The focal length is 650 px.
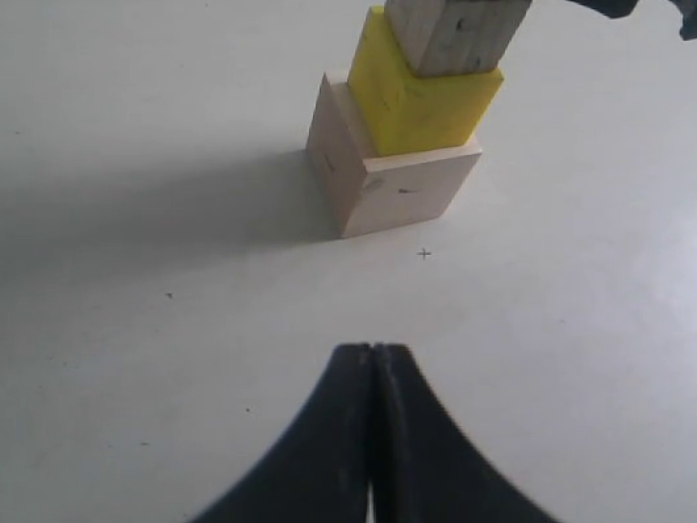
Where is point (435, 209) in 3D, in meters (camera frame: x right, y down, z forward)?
(0.061, -0.036, 0.445)

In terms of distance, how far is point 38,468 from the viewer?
33.7 centimetres

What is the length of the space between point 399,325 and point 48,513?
0.212 metres

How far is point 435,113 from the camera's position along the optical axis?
352 mm

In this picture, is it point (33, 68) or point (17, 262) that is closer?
point (17, 262)

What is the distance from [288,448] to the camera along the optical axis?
0.271ft

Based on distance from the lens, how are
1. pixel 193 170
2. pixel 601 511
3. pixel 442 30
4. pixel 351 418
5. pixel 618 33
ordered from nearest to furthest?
pixel 351 418 → pixel 442 30 → pixel 601 511 → pixel 193 170 → pixel 618 33

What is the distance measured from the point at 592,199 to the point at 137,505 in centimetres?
37.7

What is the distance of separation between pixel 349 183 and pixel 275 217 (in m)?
0.063

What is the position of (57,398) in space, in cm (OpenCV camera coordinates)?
(-15.3, 7.2, 35.4)

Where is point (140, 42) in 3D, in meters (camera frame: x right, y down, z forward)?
(-0.155, -0.164, 0.482)

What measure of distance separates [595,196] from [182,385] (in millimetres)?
336

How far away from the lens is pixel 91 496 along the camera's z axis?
13.25 inches

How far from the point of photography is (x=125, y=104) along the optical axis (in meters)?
0.453

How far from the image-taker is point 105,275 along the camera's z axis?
0.391 metres

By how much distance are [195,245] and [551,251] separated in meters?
0.250

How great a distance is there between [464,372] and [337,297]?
9.2 cm

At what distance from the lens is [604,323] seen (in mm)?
445

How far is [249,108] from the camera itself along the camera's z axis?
1.552 feet

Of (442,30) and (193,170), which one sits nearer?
(442,30)

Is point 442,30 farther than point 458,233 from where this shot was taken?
No

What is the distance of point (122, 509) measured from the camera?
336mm

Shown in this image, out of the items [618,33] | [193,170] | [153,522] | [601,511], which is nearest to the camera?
[153,522]
